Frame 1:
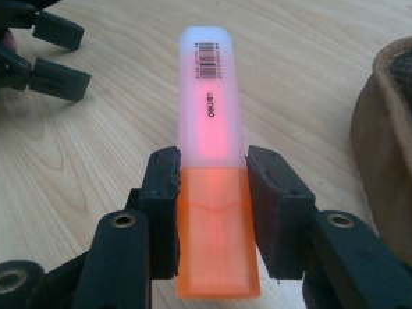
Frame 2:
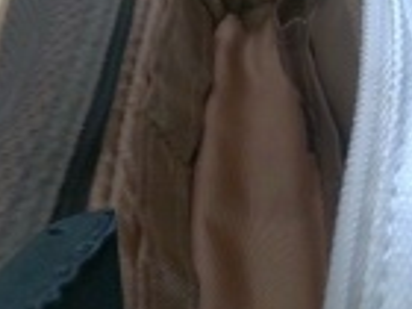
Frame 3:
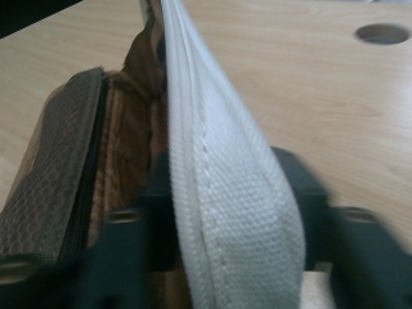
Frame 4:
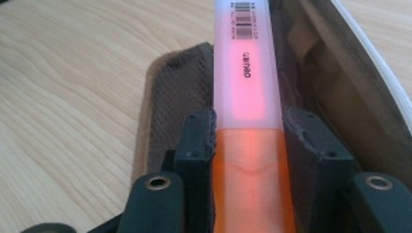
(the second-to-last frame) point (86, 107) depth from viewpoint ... 17.1 cm
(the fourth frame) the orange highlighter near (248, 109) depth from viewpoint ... 10.4 cm
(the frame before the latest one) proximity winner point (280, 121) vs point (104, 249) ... Point (104, 249)
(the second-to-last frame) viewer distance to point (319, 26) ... 32.0 cm
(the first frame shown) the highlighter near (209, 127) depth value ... 11.1 cm
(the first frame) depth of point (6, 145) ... 21.6 cm
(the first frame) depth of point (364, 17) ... 25.2 cm
